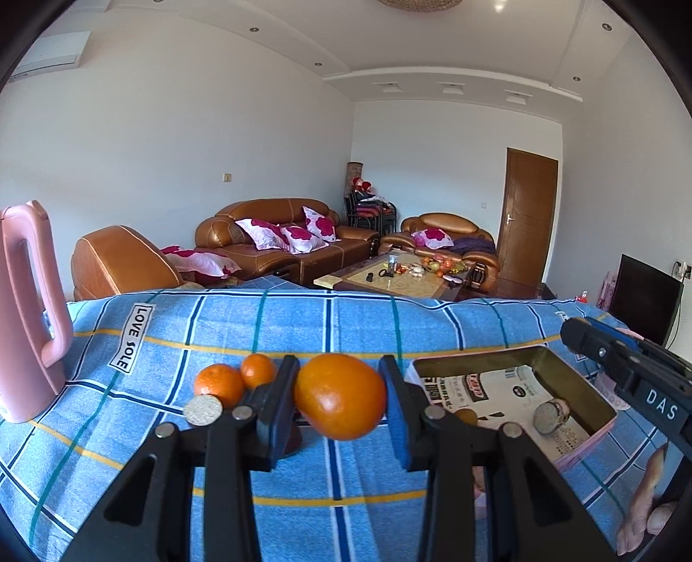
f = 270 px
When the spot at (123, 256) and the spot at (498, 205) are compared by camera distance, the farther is the spot at (498, 205).
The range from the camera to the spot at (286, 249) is 2.23 m.
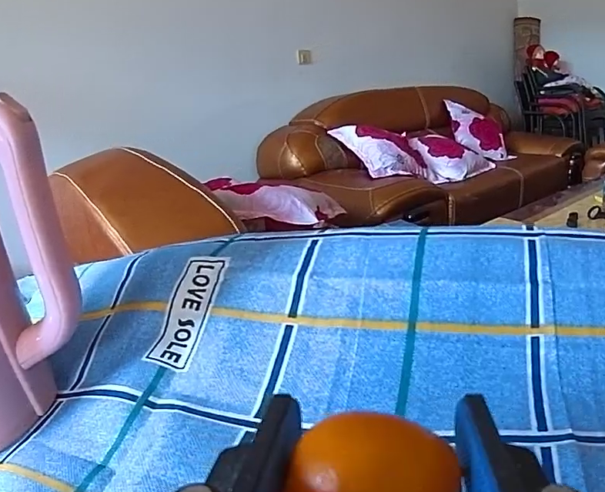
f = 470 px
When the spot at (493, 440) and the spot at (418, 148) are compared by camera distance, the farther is the spot at (418, 148).
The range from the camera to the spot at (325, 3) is 2.62 m.
